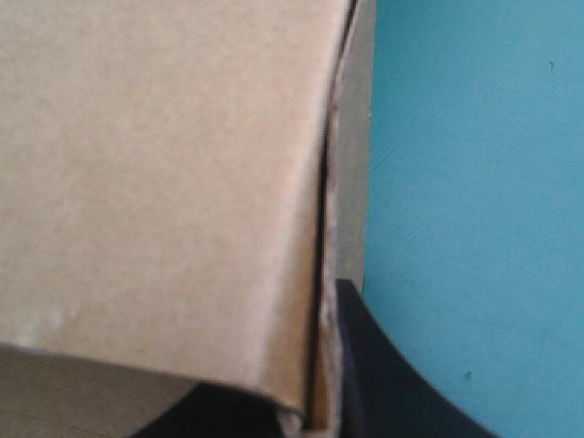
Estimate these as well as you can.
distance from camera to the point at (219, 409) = 0.073 m
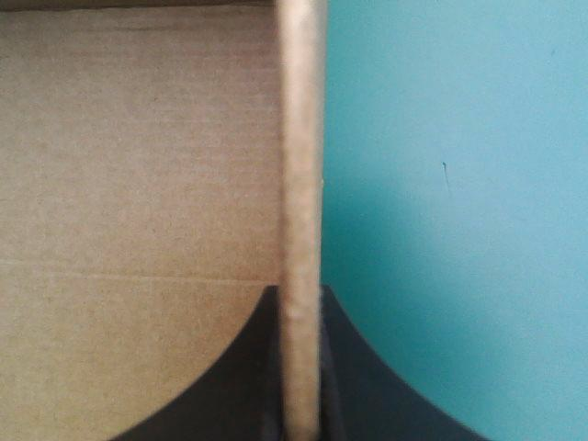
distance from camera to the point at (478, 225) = 0.254 m
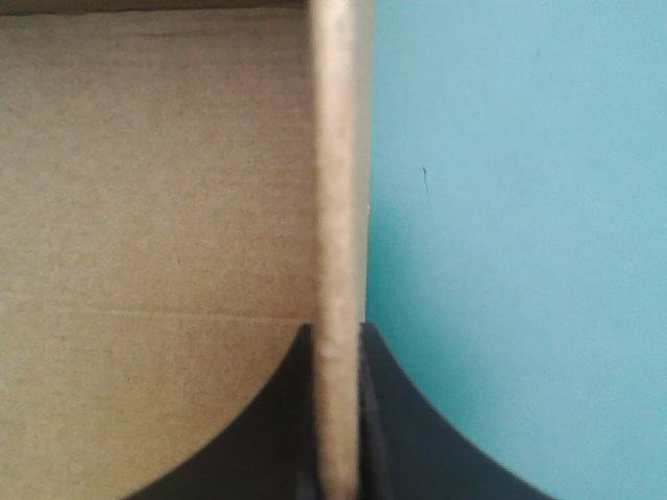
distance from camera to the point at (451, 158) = 0.287 m
